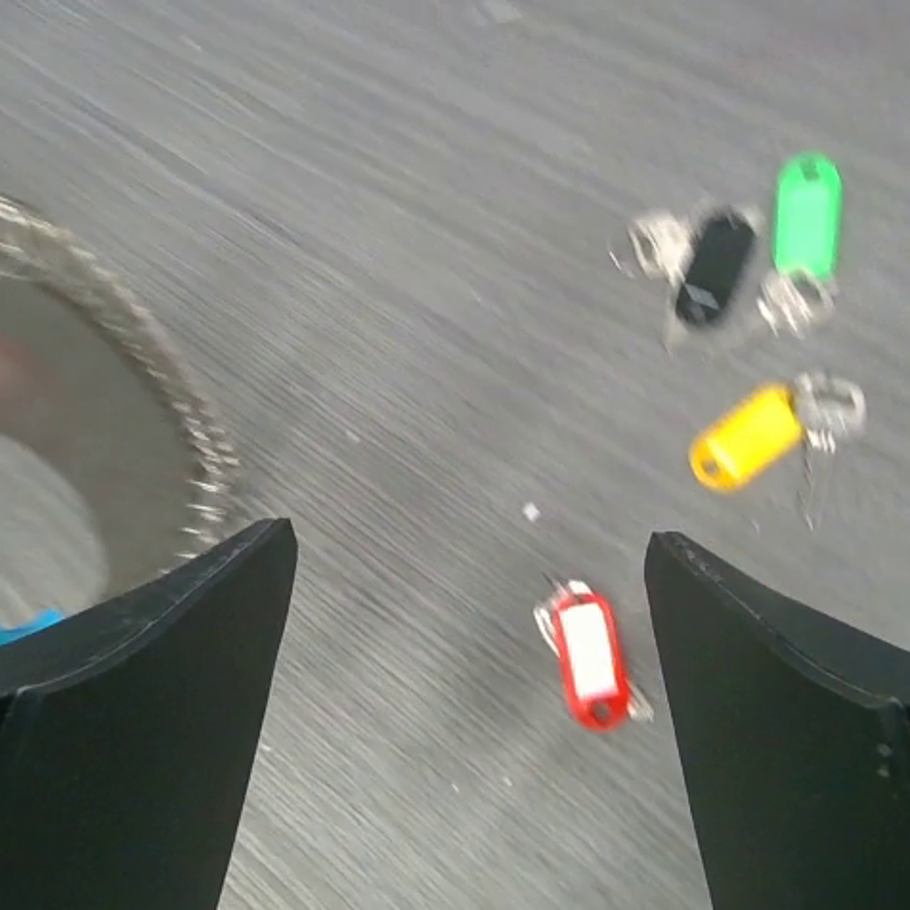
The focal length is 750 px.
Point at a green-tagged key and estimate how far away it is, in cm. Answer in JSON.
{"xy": [805, 220], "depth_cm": 28.2}
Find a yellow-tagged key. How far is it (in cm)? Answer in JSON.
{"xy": [750, 438], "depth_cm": 27.0}
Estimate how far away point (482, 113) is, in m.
0.334
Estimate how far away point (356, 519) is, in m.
0.296
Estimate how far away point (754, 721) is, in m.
0.093
